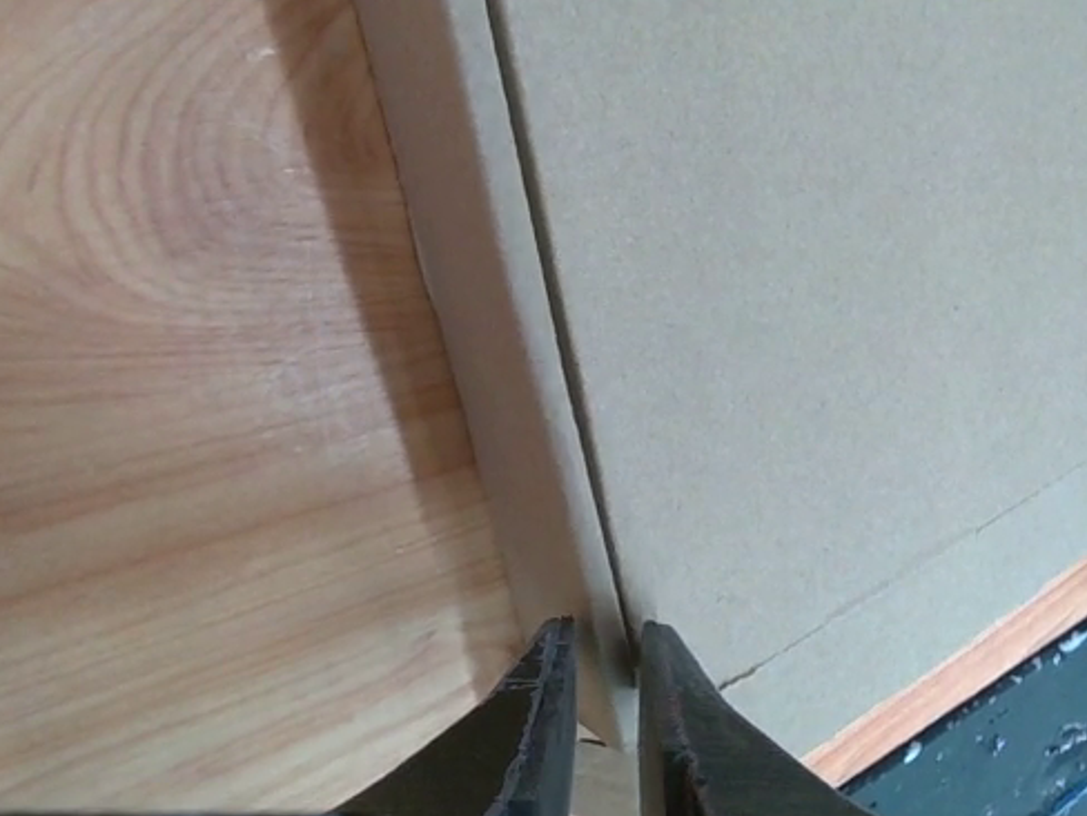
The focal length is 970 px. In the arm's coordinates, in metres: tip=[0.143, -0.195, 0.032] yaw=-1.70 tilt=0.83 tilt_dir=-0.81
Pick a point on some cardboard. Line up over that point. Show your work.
Cardboard: at (829, 224)
Where the gripper would land: (605, 636)
Gap right in the image ~ 0.039 m
Gap up in the image ~ 0.063 m
Image right, in the arm's axes = (cos(yaw), sin(yaw)) = (cos(-1.70), sin(-1.70)) = (-0.129, -0.992)
Image up, in the arm's axes = (-sin(yaw), cos(yaw)) = (0.992, -0.129)
Move = gap right * image right + gap up * image up = 0.039 * (-0.129, -0.992) + 0.063 * (0.992, -0.129) = (0.057, -0.047) m
New position = tip + move = (0.143, -0.195) + (0.057, -0.047) = (0.200, -0.242) m
Distance to move = sqrt(0.057**2 + (-0.047)**2) = 0.074 m
Lined up already (within 0.02 m)? 0.074 >= 0.02, so no
